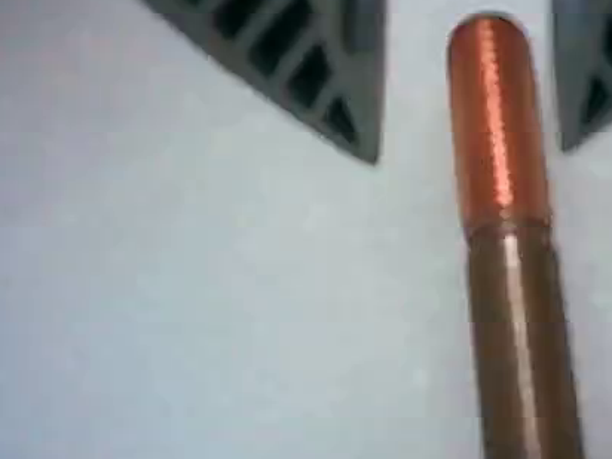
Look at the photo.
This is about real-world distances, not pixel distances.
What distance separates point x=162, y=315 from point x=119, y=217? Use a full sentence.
From point x=162, y=315 to point x=119, y=217 it is 2.8 centimetres.
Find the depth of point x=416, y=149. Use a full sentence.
The camera sees point x=416, y=149 at a depth of 16.1 centimetres.
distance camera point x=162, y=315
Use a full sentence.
The photo places point x=162, y=315 at a depth of 17.6 centimetres.
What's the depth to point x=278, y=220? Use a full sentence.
The camera depth at point x=278, y=220 is 16.7 centimetres.
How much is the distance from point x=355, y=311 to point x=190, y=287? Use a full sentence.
The distance separating point x=355, y=311 and point x=190, y=287 is roughly 4.3 centimetres.
